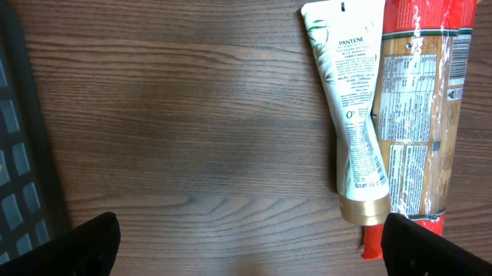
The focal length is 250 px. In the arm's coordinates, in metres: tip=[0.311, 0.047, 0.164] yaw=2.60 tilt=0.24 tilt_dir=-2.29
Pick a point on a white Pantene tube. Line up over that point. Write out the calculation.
White Pantene tube: at (344, 22)
Spot straight below the gripper: (239, 135)
Gap right in the picture: about 0.092 m
Gap up in the picture: about 0.108 m
Picture right, in the arm's axes = (cos(yaw), sin(yaw)) = (cos(2.60), sin(2.60)) = (-0.857, 0.516)
Picture up, in the arm's axes = (-sin(yaw), cos(yaw)) = (-0.516, -0.857)
Move = gap right * picture right + gap up * picture up = 0.092 * (-0.857, 0.516) + 0.108 * (-0.516, -0.857) = (-0.135, -0.045) m
New position = tip + move = (0.311, 0.047) + (-0.135, -0.045) = (0.176, 0.002) m
Length of the move = sqrt((-0.135)^2 + (-0.045)^2) = 0.142 m
Lined up to begin with (within 0.02 m)? 0.142 >= 0.02, so no
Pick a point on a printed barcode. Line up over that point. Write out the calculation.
Printed barcode: at (460, 50)
Spot straight below the gripper: (239, 135)
Gap right in the picture: about 0.197 m
Gap up in the picture: about 0.085 m
Picture right, in the arm's axes = (cos(yaw), sin(yaw)) = (cos(2.60), sin(2.60)) = (-0.857, 0.516)
Picture up, in the arm's axes = (-sin(yaw), cos(yaw)) = (-0.516, -0.857)
Move = gap right * picture right + gap up * picture up = 0.197 * (-0.857, 0.516) + 0.085 * (-0.516, -0.857) = (-0.213, 0.029) m
New position = tip + move = (0.311, 0.047) + (-0.213, 0.029) = (0.098, 0.076) m
Length of the move = sqrt((-0.213)^2 + 0.029^2) = 0.215 m
Lined up to begin with (within 0.02 m)? 0.215 >= 0.02, so no
